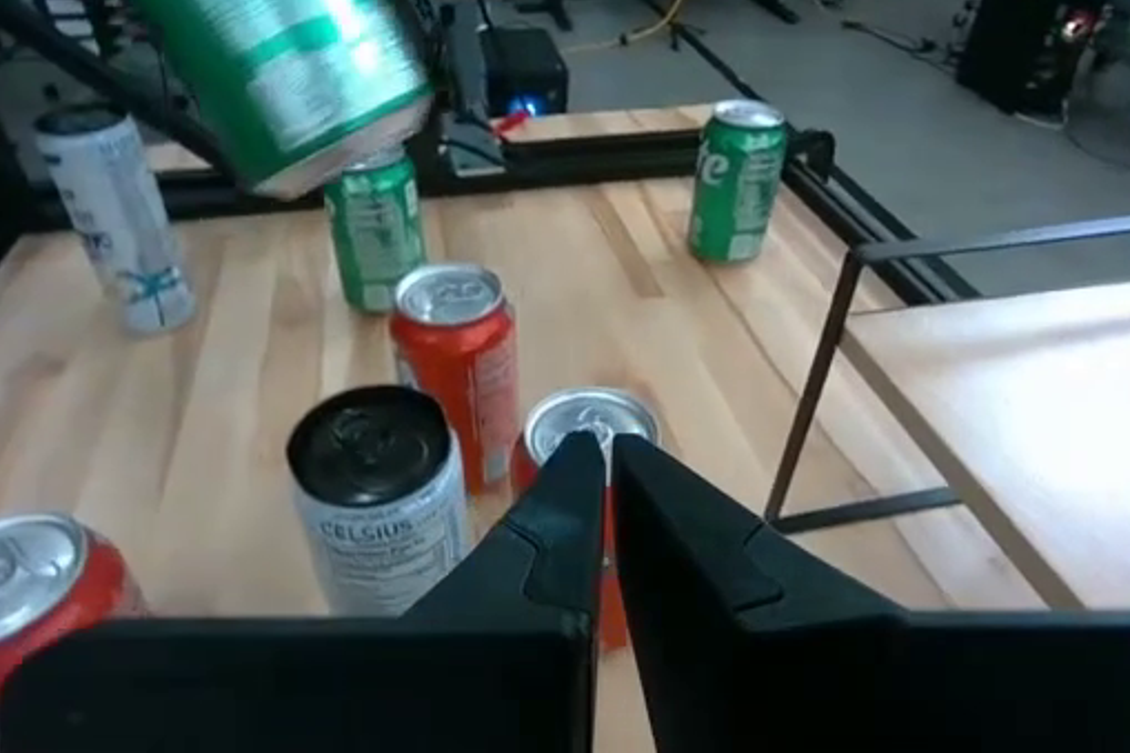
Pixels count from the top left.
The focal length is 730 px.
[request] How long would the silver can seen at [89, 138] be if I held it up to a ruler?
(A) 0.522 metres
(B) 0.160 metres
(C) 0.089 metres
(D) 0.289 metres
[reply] B
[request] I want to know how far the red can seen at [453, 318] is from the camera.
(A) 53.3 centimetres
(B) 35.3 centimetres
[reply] B
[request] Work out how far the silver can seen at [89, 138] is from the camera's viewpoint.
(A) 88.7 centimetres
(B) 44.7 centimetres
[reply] B
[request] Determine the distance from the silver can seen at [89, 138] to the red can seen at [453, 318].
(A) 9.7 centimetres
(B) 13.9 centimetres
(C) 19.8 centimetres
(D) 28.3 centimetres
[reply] D
